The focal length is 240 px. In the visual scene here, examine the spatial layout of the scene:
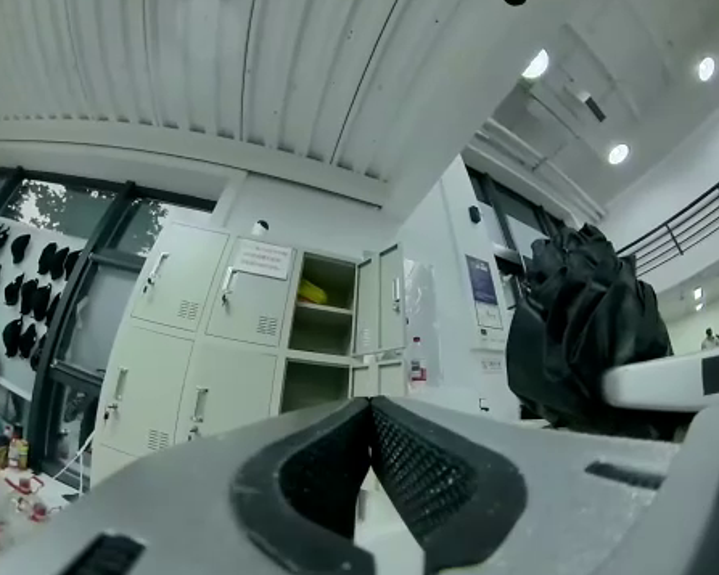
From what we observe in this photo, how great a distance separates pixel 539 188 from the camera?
12.611 feet

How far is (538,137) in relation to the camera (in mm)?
3383

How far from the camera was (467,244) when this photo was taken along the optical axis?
7.166 feet

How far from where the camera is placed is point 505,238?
3.112 meters

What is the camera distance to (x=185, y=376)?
68.2cm

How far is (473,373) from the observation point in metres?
1.590

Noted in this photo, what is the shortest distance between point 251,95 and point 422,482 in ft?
6.610

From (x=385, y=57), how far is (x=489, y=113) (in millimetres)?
716

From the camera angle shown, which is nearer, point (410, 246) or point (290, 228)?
point (290, 228)

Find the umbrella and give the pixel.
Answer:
(579, 338)

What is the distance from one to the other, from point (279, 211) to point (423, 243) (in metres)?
1.188

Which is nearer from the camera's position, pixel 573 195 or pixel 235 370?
pixel 235 370

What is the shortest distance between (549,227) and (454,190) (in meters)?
2.933

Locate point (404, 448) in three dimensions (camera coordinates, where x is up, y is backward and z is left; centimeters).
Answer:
(-6.0, -8.0, -1.7)

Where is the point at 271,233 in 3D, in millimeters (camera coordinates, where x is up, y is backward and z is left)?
(360, -1554, 595)

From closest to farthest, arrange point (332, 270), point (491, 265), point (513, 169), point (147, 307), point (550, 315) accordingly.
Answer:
point (550, 315), point (147, 307), point (332, 270), point (491, 265), point (513, 169)

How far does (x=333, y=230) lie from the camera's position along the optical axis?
1.741 metres

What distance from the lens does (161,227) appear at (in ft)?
5.187
